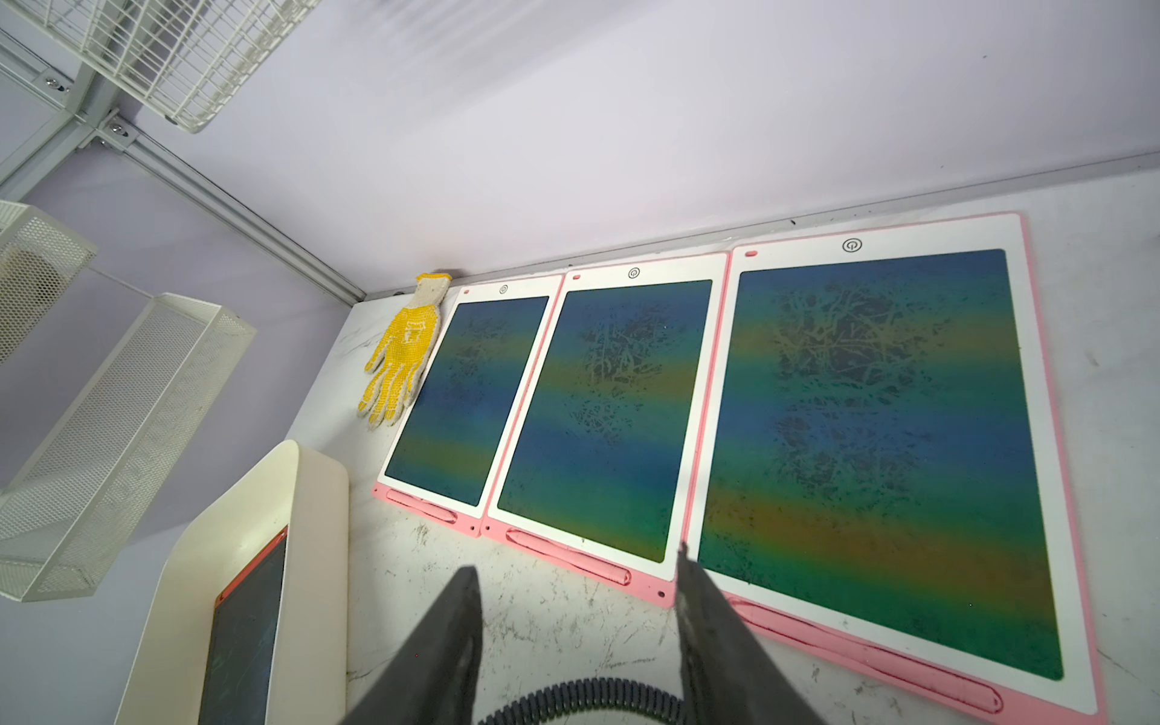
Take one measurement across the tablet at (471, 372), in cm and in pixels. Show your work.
True size: about 28.9 cm
Edges: (425, 516), (500, 282)
Size in pixels = sqrt((500 - 425)^2 + (516 - 282)^2) = 246 px
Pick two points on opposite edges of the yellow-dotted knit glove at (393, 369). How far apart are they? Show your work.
True size: about 23.4 cm
Edges: (372, 428), (428, 274)
Size in pixels = sqrt((428 - 372)^2 + (428 - 274)^2) = 164 px
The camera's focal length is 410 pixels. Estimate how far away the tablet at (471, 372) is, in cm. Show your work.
Depth = focal length * true size / size in pixels = 410 * 28.9 / 246 = 48.2 cm
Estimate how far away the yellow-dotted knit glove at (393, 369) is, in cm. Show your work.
Depth = focal length * true size / size in pixels = 410 * 23.4 / 164 = 58.5 cm
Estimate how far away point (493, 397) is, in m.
0.47
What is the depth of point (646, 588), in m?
0.29
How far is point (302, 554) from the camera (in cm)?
41.1
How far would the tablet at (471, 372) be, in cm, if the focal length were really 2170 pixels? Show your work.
Depth = focal length * true size / size in pixels = 2170 * 28.9 / 246 = 254.9 cm
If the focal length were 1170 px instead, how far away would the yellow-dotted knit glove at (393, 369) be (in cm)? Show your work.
Depth = focal length * true size / size in pixels = 1170 * 23.4 / 164 = 166.9 cm
